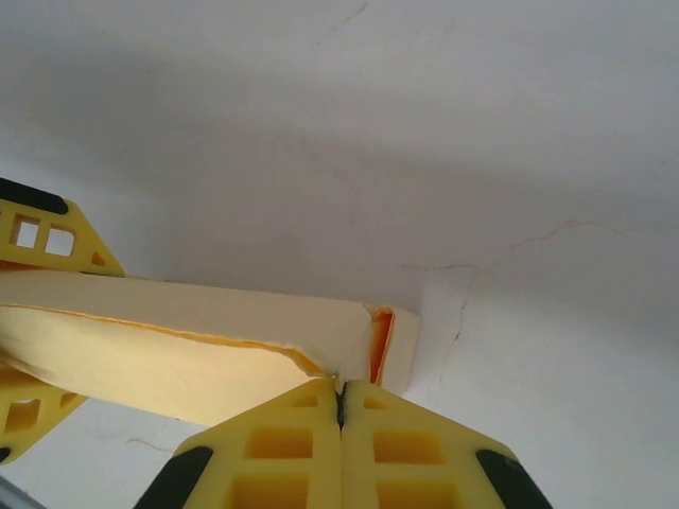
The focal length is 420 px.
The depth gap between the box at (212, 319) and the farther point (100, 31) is 17.5 cm.
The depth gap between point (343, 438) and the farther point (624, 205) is 12.6 cm.
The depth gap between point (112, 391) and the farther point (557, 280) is 6.3 cm.
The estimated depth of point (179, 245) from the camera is 25.2 cm.
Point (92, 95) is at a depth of 28.2 cm.
